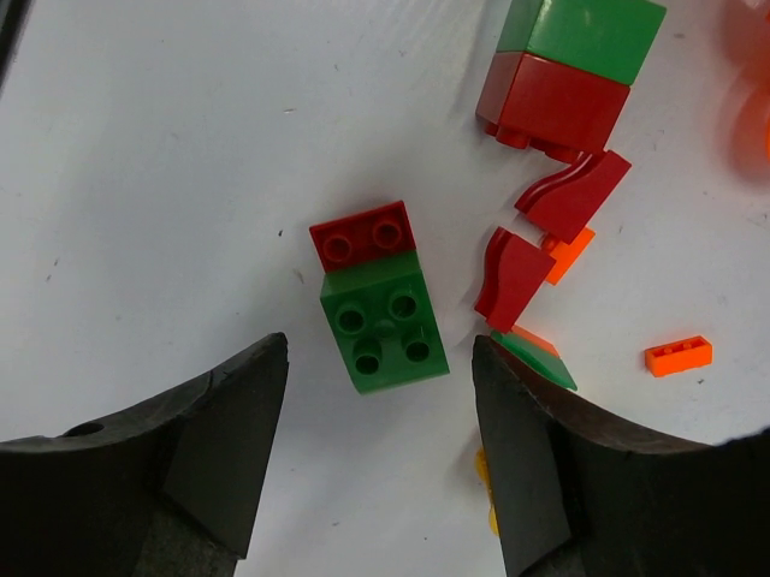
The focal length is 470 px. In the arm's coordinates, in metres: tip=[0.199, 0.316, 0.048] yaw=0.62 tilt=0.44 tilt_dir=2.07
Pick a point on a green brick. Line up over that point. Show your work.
Green brick: at (375, 303)
Where the gripper would land: (377, 344)
Gap right in the image ≈ 0.000 m
Gap up in the image ≈ 0.014 m
Image right, in the arm's axes = (cos(yaw), sin(yaw)) = (cos(0.62), sin(0.62)) = (0.814, 0.581)
Image up, in the arm's axes = (-sin(yaw), cos(yaw)) = (-0.581, 0.814)
Move = gap right × image right + gap up × image up = 0.000 × (0.814, 0.581) + 0.014 × (-0.581, 0.814) = (-0.008, 0.011) m
Target = tip + move = (0.199, 0.316) + (-0.008, 0.011) = (0.191, 0.327) m
Distance to move = √((-0.008)² + 0.011²) = 0.014 m
Lined up to begin with (within 0.02 m)? 0.014 < 0.02, so yes
